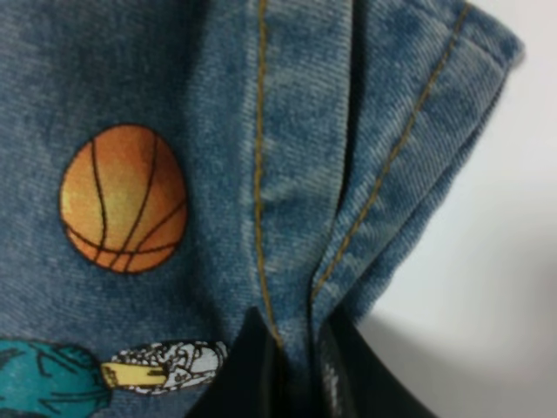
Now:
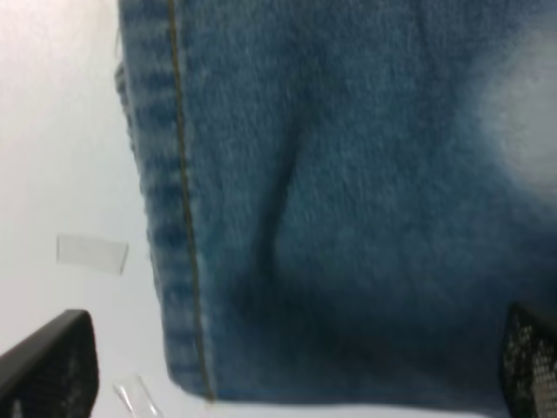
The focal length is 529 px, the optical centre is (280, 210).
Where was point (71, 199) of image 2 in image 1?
out of view
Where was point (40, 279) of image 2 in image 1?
out of view
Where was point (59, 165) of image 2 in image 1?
out of view
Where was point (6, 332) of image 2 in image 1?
out of view
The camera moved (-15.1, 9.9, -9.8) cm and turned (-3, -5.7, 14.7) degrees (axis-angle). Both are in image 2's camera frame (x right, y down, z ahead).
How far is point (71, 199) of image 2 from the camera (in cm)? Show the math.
In image 1: out of view, so can't triangulate
Depth ~ 23.4 cm
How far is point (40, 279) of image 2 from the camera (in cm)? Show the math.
In image 1: out of view, so can't triangulate
Depth ~ 24.3 cm
